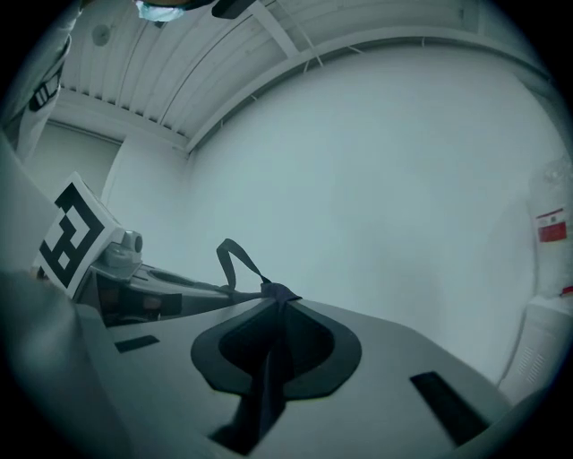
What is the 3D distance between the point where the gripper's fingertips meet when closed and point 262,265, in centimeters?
65.2

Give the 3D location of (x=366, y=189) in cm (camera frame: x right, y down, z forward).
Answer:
(34.6, -16.8, 51.8)

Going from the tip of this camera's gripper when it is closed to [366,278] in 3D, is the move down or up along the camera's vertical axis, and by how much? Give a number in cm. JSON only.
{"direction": "down", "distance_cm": 13.9}

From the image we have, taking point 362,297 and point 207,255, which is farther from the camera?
point 207,255

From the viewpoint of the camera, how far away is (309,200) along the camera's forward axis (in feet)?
2.14

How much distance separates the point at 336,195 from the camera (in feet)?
1.92

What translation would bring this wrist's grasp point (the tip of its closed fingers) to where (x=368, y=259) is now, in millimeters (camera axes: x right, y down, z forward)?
(329, 66, 368)

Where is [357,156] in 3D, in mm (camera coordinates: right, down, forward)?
(341, -344, 555)

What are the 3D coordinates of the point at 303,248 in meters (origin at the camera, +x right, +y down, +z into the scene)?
(0.082, 0.093, 0.628)

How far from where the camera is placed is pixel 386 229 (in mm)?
456

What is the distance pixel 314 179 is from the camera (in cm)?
65.5

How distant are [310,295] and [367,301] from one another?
0.793 feet

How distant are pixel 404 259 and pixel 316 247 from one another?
1.176ft

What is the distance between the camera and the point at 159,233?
1.36 meters

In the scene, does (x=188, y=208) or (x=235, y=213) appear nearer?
(x=235, y=213)

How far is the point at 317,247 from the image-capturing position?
1.942 feet

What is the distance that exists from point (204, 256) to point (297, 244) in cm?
88.6

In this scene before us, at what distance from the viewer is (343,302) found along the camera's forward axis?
1.603ft

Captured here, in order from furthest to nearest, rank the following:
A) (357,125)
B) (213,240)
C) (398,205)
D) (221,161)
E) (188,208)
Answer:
(188,208), (221,161), (213,240), (357,125), (398,205)

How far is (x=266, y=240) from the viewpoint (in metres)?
0.75

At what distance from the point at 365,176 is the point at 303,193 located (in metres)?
0.30

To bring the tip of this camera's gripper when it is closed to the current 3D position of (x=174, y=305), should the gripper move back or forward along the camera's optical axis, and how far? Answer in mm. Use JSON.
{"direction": "back", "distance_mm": 21}

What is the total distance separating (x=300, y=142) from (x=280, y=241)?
23.60 inches

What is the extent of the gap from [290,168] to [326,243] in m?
0.47

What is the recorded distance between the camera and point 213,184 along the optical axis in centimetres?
120.3

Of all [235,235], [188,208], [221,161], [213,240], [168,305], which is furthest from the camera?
[188,208]

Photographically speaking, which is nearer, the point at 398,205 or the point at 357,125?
the point at 398,205
